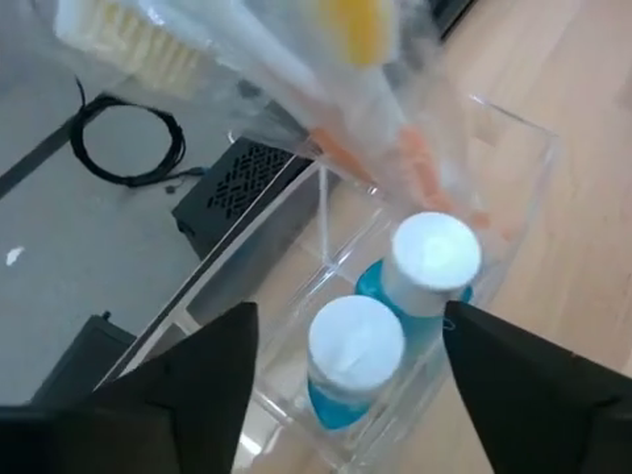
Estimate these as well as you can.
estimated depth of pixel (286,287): 20.6 cm
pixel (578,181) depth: 23.4 cm
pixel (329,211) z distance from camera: 22.5 cm
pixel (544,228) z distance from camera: 22.0 cm
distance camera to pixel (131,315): 105.8 cm
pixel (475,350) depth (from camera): 8.9 cm
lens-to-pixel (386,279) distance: 11.9 cm
